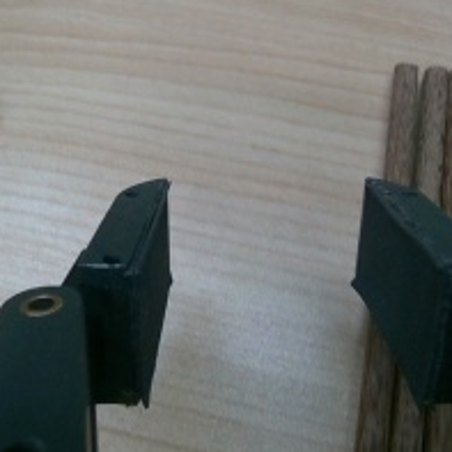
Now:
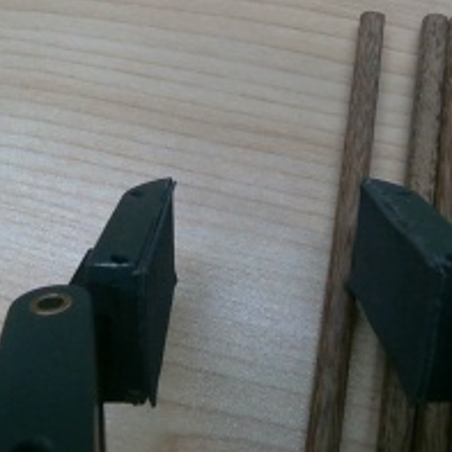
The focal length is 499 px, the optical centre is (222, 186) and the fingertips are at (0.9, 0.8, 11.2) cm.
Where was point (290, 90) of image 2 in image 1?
[298, 141]
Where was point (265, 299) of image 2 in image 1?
[277, 346]
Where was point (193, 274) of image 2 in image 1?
[206, 321]
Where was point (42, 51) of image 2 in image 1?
[63, 105]
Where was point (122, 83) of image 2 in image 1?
[139, 136]
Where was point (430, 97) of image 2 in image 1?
[432, 148]
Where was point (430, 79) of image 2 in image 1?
[432, 130]
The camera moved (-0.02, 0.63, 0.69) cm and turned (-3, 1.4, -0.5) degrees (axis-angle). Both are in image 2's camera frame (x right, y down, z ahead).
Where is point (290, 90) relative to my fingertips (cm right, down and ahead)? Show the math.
Same point in image 1: (298, 141)
Lens distortion: small
With the camera's turn undone = (298, 141) rotated by (3, -1.4, 0.5) degrees = (286, 115)
Parallax in y = 115 - 90 = 25 px
Pixels from centre = 115 - 186 = -71 px
Depth = (focal length * move down - pixels from centre * move ahead) / parallax = (499 * 0.63 - (-71) * 0.69) / 25 = (314.37 - (-48.99)) / 25 = 363.36 / 25 = 14.5 cm
Right of the camera = (x - centre x) * depth / focal length = (290 - 222) * 14.5 / 499 = 2.0 cm
Down from the camera = (y - centre y) * depth / focal length = (90 - 186) * 14.5 / 499 = -2.8 cm
From the fingertips = (right, down, depth) - fingertips = (2.0, -2.8, 14.5) - (0.9, 0.8, 11.2) = (1.1, -3.6, 3.3) cm
Between the fingers? no
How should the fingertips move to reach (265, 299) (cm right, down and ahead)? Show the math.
Same point in image 1: (277, 346)
Lens distortion: small
With the camera's turn undone = (277, 346) rotated by (3, -1.4, 0.5) degrees = (263, 318)
Parallax in y = 318 - 299 = 19 px
Pixels from centre = 318 - 186 = 132 px
Depth = (focal length * move down - pixels from centre * move ahead) / parallax = (499 * 0.63 - 132 * 0.69) / 19 = (314.37 - 91.08) / 19 = 223.29 / 19 = 11.8 cm
Right of the camera = (x - centre x) * depth / focal length = (265 - 222) * 11.8 / 499 = 1.0 cm
Down from the camera = (y - centre y) * depth / focal length = (299 - 186) * 11.8 / 499 = 2.7 cm
From the fingertips = (right, down, depth) - fingertips = (1.0, 2.7, 11.8) - (0.9, 0.8, 11.2) = (0.1, 1.9, 0.6) cm
Between the fingers? no
